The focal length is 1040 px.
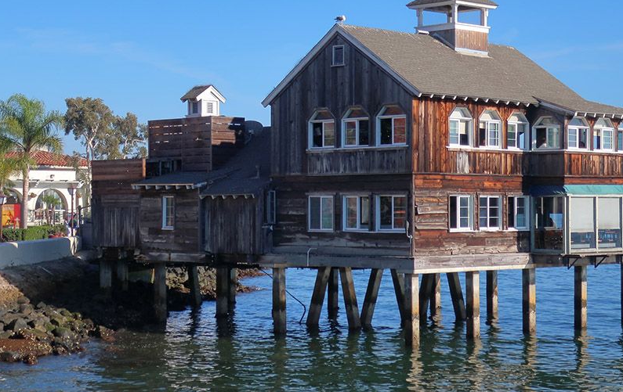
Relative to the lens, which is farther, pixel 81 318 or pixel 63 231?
pixel 63 231

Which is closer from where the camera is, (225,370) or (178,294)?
(225,370)

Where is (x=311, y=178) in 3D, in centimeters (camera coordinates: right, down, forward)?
(0, -69, 4191)

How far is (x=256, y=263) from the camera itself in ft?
143

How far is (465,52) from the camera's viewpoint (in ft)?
149

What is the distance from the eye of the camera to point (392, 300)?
6131cm

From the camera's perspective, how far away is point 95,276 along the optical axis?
52.6 m

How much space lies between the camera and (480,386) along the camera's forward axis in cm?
3493

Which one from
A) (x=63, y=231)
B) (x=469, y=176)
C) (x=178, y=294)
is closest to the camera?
(x=469, y=176)

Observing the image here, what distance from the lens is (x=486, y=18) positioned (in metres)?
46.4

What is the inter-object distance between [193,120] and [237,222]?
8.17 meters

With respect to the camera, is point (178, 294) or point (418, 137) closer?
point (418, 137)

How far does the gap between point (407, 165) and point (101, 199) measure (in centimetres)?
1766

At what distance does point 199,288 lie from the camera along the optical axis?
55693 mm

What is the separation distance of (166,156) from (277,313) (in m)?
11.7

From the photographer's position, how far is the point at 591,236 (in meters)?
41.8

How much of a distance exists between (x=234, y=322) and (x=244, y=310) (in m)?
5.16

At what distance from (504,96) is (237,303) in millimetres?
22221

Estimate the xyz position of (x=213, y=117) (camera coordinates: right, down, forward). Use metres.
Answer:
(-4.69, -3.75, 49.88)

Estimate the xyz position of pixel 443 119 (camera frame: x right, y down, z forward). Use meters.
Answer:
(5.03, -2.92, 39.48)

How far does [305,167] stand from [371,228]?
4.18 m

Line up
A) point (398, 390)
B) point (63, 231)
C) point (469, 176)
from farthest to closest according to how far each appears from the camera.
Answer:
1. point (63, 231)
2. point (469, 176)
3. point (398, 390)

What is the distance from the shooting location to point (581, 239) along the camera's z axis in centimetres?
4156
